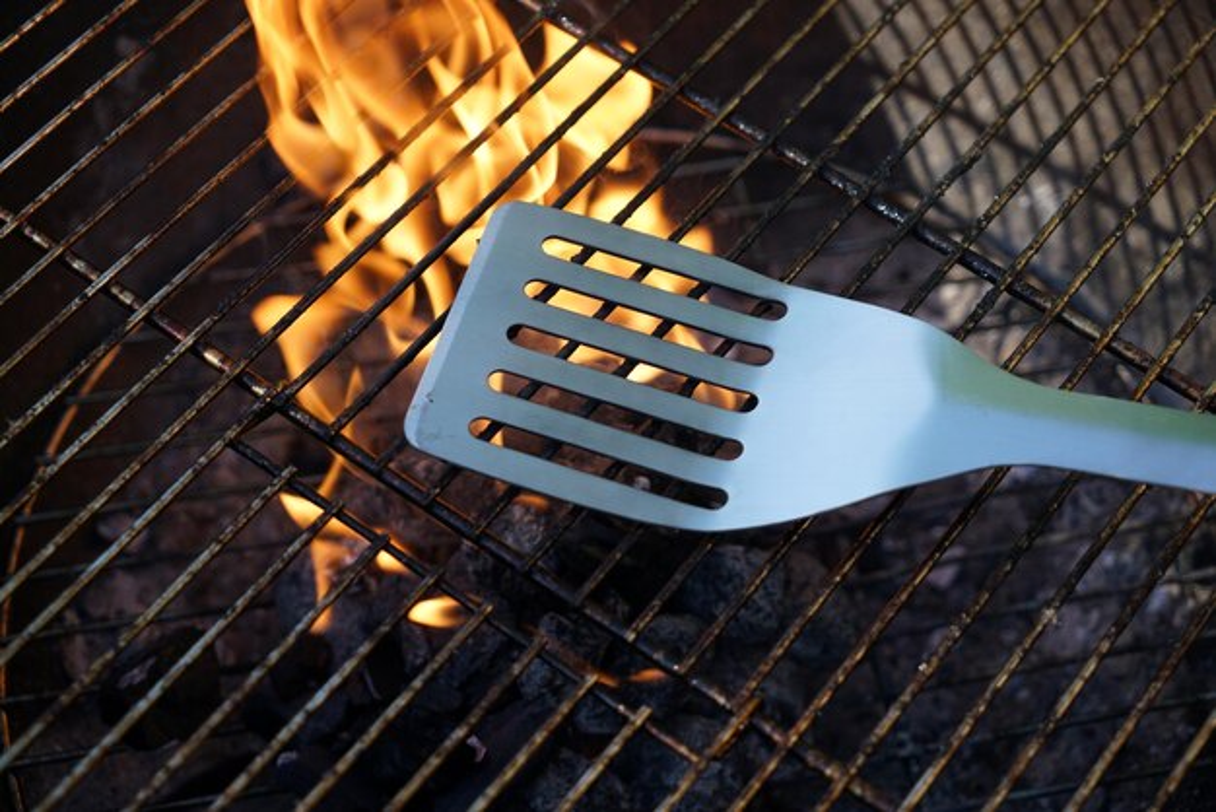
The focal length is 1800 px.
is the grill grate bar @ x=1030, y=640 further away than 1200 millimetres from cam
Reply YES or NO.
NO
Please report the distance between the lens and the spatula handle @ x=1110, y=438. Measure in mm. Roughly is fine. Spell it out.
five hundred twenty-two millimetres
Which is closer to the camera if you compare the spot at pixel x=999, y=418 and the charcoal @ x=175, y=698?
the spot at pixel x=999, y=418
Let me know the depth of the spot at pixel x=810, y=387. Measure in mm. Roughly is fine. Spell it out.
five hundred fifty millimetres
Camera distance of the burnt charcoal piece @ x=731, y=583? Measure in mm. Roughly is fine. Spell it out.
six hundred fifty-two millimetres
